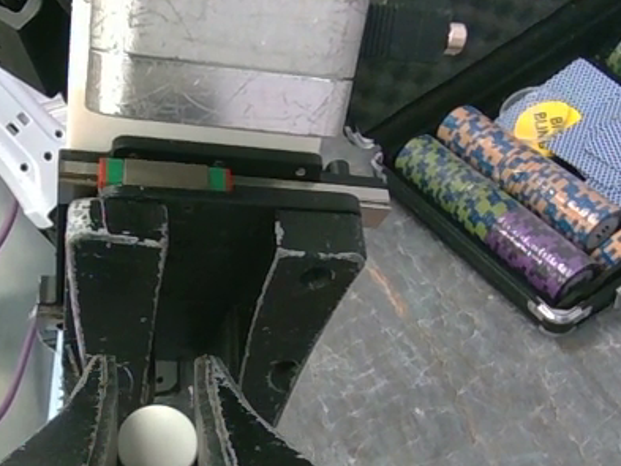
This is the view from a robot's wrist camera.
Q1. Answer this for the image: pixel x=8, y=136 closer to the camera than pixel x=103, y=196? Reply YES or NO.
A1. NO

Q2. In the actual world, pixel x=182, y=119 is how far from pixel x=557, y=228? Answer in centimeters. Just the number.
A2. 47.0

Q3. Looking at this photo, would you say pixel x=571, y=225 is nearer to the camera than pixel x=182, y=119? Reply YES or NO.
A3. NO

Q4. Depth estimate for pixel x=383, y=409, please. Answer in centimeters. Just the number.
A4. 50.2

Q5. From the camera, how far is pixel x=351, y=413? Answer in centimeters. Just the number.
A5. 50.4

